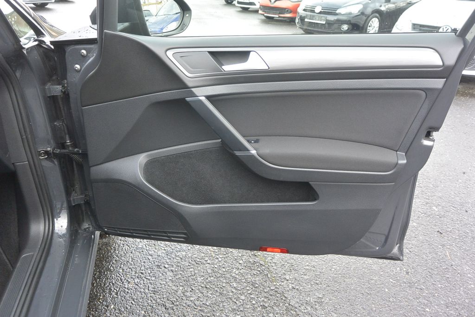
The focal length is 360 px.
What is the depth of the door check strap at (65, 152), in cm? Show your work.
Opposite edges: (38, 153), (86, 151)
Physical size ≈ 15.3 cm
Size in the image = √((86 - 38)² + (153 - 151)²) = 48 px
Depth = focal length · physical size / size in the image = 360 · 15.3 / 48 = 114.8 cm
